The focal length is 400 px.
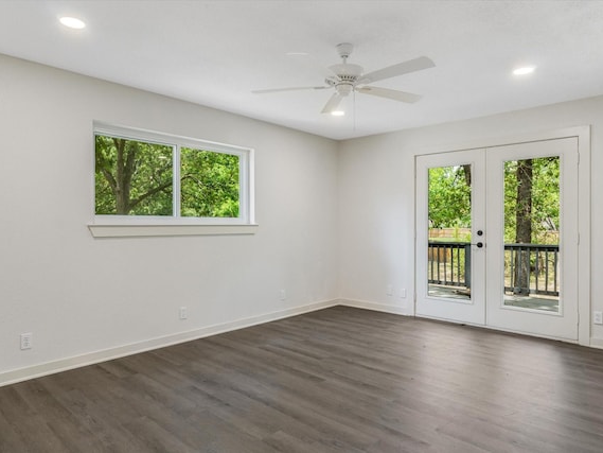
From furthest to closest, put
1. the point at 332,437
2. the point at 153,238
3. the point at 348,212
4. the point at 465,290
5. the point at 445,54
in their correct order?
the point at 348,212, the point at 465,290, the point at 153,238, the point at 445,54, the point at 332,437

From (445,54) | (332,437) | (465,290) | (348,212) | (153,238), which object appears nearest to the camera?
(332,437)

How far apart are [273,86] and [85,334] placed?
272 centimetres

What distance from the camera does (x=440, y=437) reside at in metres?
2.22

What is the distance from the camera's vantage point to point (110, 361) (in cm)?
349

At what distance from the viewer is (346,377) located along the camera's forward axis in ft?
10.2

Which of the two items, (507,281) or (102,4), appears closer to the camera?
(102,4)

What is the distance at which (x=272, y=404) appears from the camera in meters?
2.64

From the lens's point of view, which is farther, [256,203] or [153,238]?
[256,203]

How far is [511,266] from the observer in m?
4.45

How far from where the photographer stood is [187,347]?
3899 millimetres

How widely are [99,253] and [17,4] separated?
1.92 meters

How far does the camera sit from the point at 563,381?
304cm

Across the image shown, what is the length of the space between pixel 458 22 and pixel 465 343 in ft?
9.78

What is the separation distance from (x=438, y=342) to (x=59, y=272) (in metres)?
3.56

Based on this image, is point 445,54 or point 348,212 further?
point 348,212

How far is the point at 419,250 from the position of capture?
17.2ft

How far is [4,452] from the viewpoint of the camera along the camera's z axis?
2107 millimetres

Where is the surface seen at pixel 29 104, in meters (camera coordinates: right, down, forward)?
(-2.13, -0.95, 3.12)

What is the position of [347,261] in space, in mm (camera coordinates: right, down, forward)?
(687, 528, 6032)

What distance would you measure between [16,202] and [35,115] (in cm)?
70

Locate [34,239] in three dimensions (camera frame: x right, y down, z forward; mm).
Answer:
(-2094, 99, 3126)

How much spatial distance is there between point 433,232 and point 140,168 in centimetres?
354
